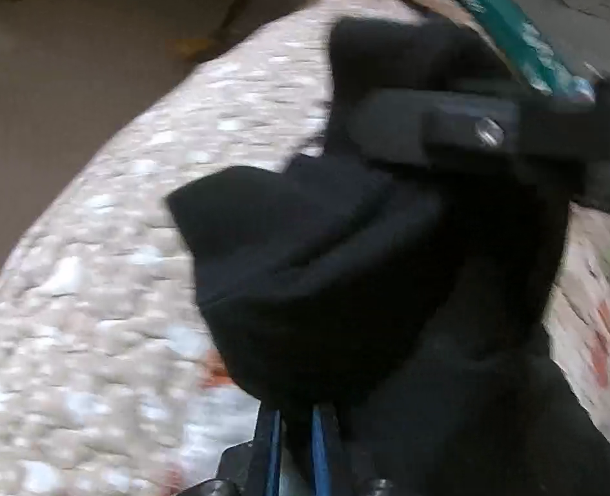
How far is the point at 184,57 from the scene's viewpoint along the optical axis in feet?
1.800

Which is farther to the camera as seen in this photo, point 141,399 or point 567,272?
point 567,272

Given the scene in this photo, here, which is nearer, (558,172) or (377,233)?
(558,172)

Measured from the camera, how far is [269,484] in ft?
0.253

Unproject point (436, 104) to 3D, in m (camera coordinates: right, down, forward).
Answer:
(0.029, -0.033, 0.083)

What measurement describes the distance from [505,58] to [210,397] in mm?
587

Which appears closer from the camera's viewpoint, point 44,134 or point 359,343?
point 359,343

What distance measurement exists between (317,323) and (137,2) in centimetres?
80.7

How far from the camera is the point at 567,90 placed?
49.0cm

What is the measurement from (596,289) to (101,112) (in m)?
0.773

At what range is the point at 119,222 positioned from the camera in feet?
0.497

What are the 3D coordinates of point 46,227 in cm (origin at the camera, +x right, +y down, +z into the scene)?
(-11.4, -1.3, 15.0)

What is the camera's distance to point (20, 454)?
0.091m

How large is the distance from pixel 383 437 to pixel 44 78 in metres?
0.627

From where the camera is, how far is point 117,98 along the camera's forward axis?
1.704 feet

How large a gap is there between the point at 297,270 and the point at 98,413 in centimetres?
8.0

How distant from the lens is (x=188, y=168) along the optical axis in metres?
0.177

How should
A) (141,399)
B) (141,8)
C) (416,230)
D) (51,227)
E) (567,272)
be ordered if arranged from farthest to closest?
(141,8) → (567,272) → (51,227) → (141,399) → (416,230)

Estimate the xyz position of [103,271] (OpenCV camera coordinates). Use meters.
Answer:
(-0.077, 0.007, 0.138)

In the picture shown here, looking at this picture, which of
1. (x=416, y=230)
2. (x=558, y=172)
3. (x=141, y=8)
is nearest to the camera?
(x=558, y=172)

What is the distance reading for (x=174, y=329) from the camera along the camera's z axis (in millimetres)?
131

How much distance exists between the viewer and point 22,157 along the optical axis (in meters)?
0.406

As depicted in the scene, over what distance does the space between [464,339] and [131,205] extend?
13.8 centimetres
